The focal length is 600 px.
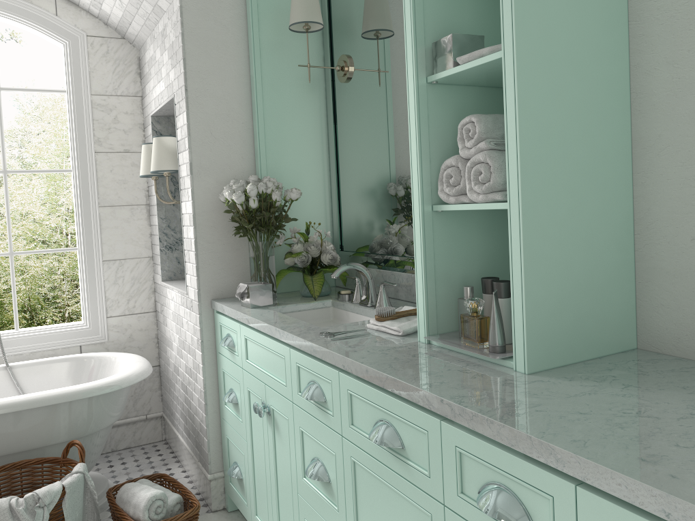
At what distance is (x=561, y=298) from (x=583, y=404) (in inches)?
14.4

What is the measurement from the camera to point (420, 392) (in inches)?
60.2

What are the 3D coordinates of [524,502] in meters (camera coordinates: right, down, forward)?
(0.36, 0.49, 1.25)

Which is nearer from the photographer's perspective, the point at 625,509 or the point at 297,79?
the point at 625,509

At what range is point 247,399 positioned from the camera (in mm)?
2816

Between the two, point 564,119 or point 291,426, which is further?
point 291,426

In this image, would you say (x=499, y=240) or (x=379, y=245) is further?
(x=379, y=245)

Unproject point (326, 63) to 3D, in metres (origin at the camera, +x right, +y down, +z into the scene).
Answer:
(-0.12, -1.11, 3.35)

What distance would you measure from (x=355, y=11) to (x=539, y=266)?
2.00 metres

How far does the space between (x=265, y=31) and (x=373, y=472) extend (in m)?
2.39

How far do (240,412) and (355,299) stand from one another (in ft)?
2.57

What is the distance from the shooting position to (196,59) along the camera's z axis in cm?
311

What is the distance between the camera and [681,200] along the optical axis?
163cm

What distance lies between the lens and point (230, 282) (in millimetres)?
3268

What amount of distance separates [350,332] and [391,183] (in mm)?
944

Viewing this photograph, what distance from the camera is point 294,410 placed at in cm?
231

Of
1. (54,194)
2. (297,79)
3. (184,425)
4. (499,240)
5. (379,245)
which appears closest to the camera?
(499,240)

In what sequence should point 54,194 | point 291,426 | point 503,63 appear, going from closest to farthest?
point 503,63 < point 291,426 < point 54,194

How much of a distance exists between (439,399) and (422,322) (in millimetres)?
560

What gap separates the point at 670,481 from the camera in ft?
3.23

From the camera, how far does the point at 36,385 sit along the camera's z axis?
3671 millimetres

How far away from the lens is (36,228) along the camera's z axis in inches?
331

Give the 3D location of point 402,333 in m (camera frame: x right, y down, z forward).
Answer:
(0.19, 0.25, 2.11)
